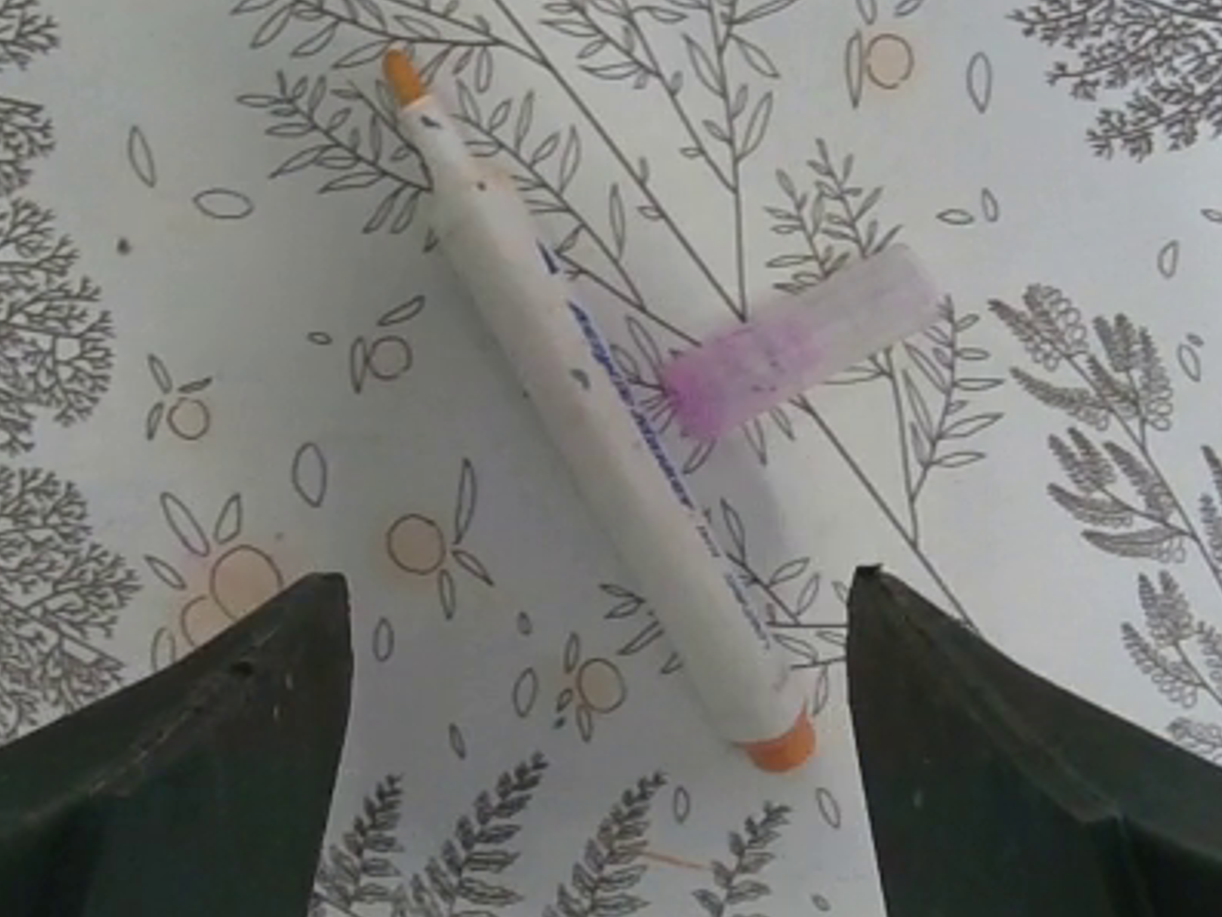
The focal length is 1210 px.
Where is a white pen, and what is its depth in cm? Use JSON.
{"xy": [626, 478], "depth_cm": 17.3}
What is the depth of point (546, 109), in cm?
16.8
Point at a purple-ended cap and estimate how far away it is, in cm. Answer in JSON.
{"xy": [811, 336], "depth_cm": 16.7}
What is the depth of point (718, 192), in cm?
17.2
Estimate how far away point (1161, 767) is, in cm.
8.7
